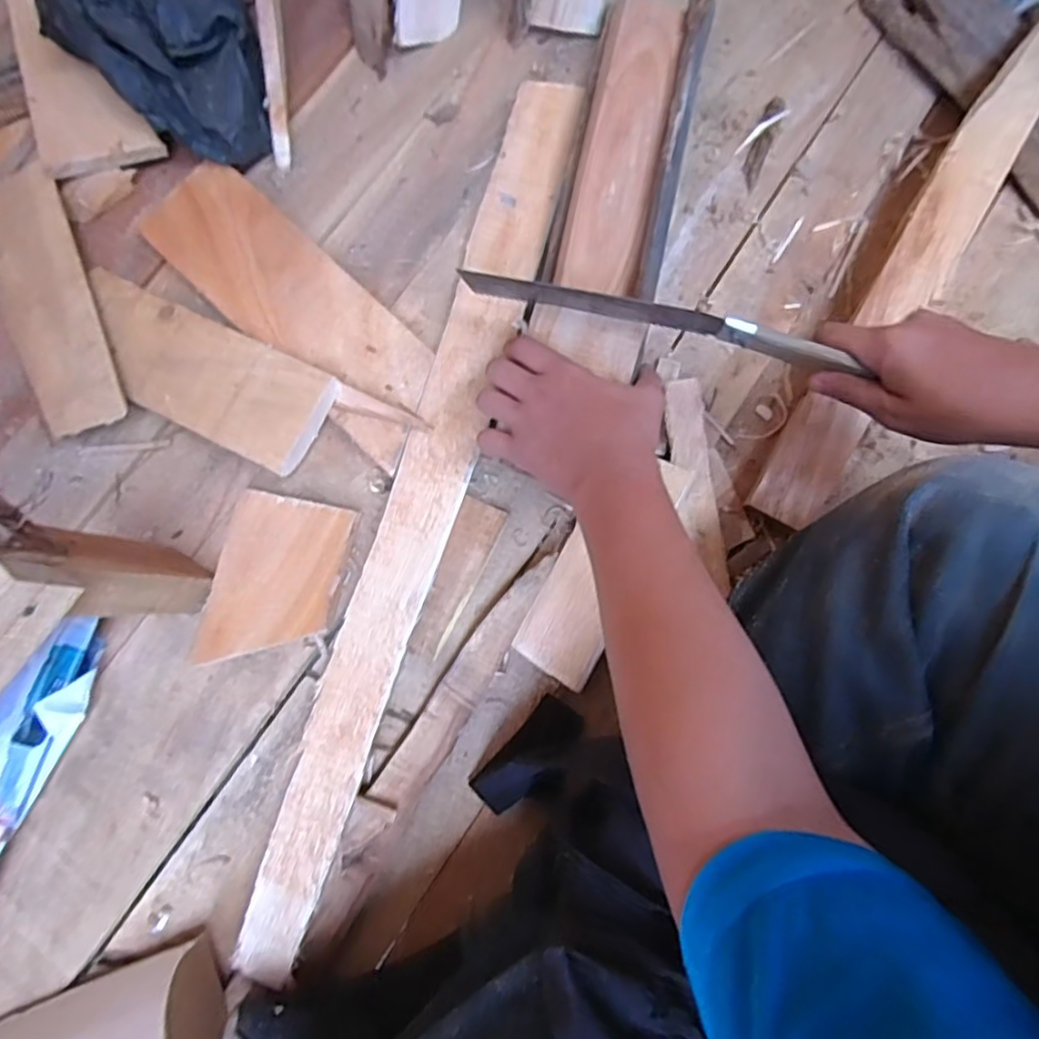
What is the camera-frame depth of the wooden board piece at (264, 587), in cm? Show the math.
Opposite edges: (260, 490), (211, 663)
Real span across the view ~ 13.5 cm
Span in pixels = sqrt((260 - 211)**2 + (663 - 490)**2) = 180 px
Focal length ~ 630 px
Distance = focal length * real span / span in pixels = 630 * 13.5 / 180 = 47.2 cm
